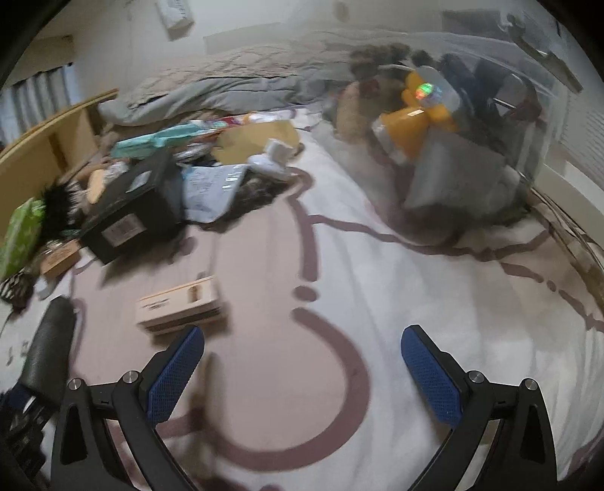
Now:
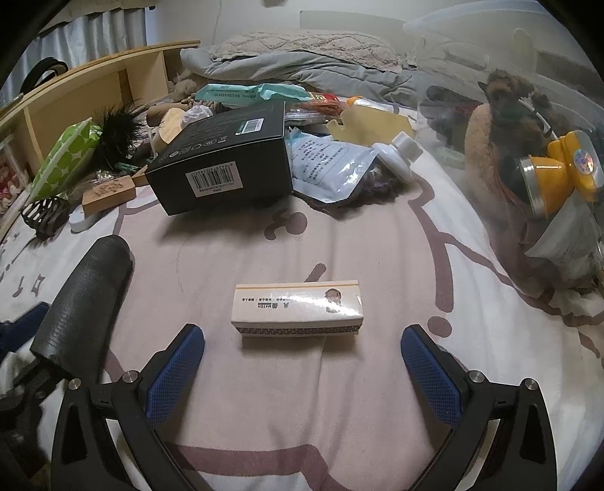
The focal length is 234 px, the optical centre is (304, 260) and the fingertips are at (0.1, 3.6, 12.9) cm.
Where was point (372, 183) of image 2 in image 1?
[249, 193]
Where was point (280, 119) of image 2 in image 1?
[157, 169]
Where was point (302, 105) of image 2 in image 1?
[196, 139]
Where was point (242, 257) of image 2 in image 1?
[152, 281]
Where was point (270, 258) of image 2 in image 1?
[169, 277]
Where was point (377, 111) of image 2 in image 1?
[262, 123]
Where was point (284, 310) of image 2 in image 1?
[166, 307]
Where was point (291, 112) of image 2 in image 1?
[186, 149]
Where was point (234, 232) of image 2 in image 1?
[148, 265]
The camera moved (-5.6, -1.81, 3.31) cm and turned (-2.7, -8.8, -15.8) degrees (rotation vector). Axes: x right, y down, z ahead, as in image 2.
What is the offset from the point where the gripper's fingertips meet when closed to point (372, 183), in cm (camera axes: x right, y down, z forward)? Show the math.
Match in image 1: (249, 193)
Lens distortion: too large to triangulate
Depth by eye ≈ 17.4 cm
Right of the camera ≈ 5.4 cm
Down from the camera ≈ -6.1 cm
Offset = (right, down, depth) - fingertips = (5.4, -6.1, 17.4) - (0.1, 3.6, 12.9) = (5.3, -9.7, 4.5) cm
Between the fingers? no
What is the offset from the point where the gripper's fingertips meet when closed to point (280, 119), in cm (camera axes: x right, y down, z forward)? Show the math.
Match in image 1: (157, 169)
Lens distortion: too large to triangulate
Depth by eye ≈ 14.1 cm
Right of the camera ≈ -1.7 cm
Down from the camera ≈ -9.8 cm
Offset = (right, down, depth) - fingertips = (-1.7, -9.8, 14.1) - (0.1, 3.6, 12.9) = (-1.8, -13.4, 1.2) cm
Between the fingers? no
